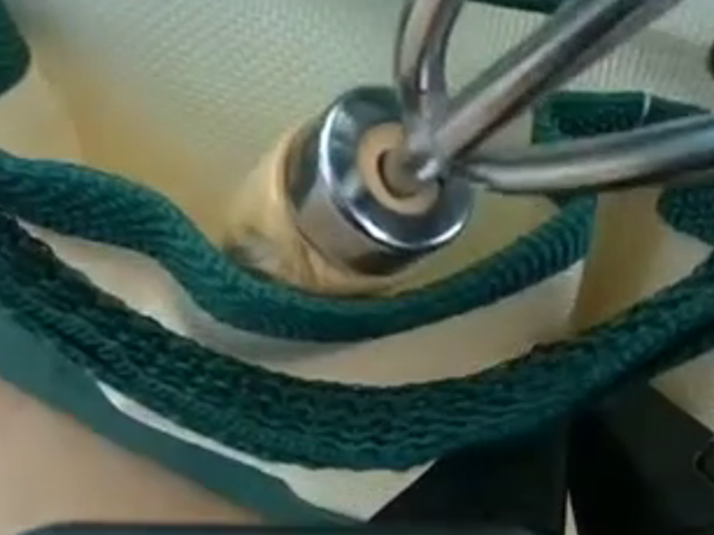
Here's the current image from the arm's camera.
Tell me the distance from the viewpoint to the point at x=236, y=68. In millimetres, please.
112
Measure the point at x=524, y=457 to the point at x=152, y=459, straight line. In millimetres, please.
111
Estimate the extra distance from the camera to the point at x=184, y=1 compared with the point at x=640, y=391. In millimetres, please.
28
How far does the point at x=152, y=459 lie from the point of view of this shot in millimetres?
163
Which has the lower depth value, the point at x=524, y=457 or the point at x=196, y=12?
point at x=524, y=457
